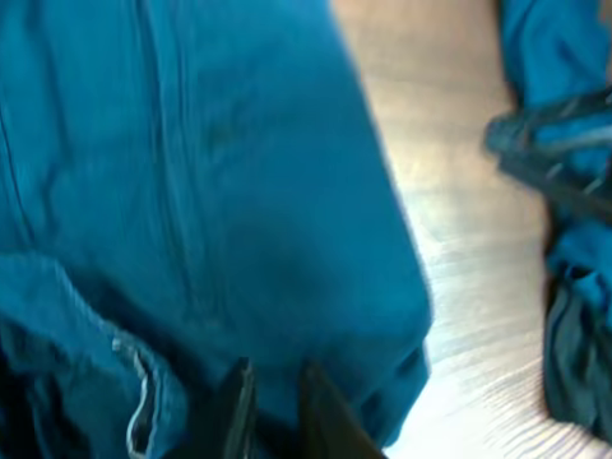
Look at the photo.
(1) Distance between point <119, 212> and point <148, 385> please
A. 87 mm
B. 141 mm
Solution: A. 87 mm
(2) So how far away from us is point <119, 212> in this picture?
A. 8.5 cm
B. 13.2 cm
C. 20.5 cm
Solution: C. 20.5 cm
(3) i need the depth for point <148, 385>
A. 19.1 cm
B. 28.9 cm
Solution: A. 19.1 cm
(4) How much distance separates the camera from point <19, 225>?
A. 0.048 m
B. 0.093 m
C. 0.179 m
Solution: C. 0.179 m
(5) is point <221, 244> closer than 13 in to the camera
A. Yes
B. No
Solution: A. Yes
